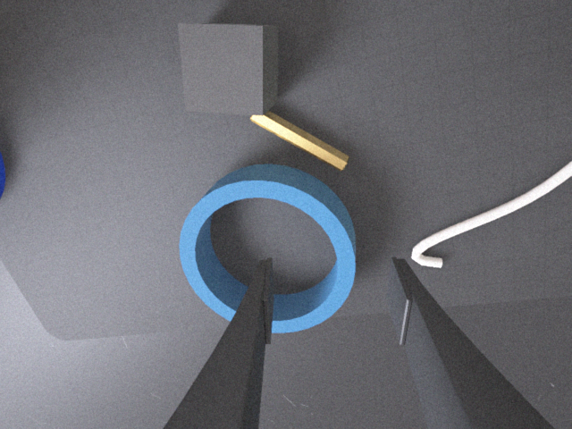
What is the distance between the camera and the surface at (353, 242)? approx. 198 millimeters
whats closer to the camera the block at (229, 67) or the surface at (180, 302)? the block at (229, 67)
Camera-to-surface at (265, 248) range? approx. 227 millimeters
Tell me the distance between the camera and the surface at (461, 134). approx. 182 millimeters
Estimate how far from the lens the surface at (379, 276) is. approx. 223 millimeters
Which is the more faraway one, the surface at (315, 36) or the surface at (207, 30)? the surface at (315, 36)
